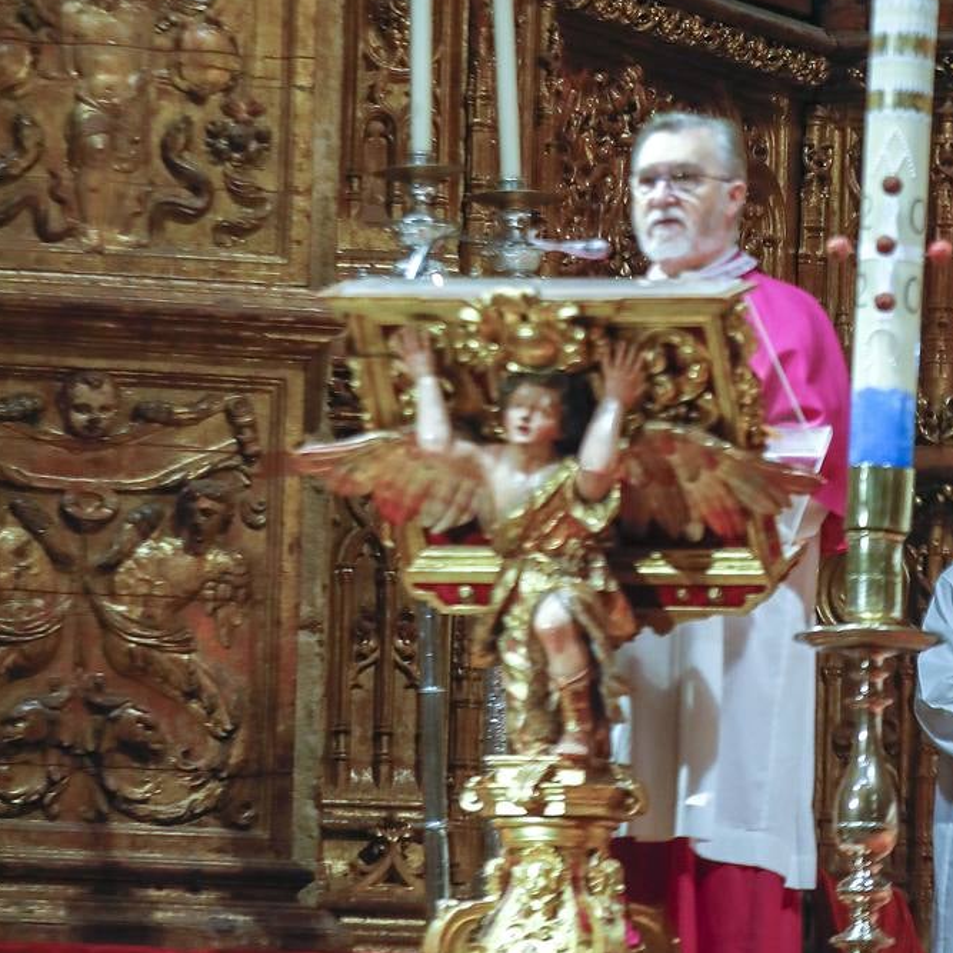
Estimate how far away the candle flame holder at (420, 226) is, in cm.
1222.7
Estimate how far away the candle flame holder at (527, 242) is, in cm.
1212.5
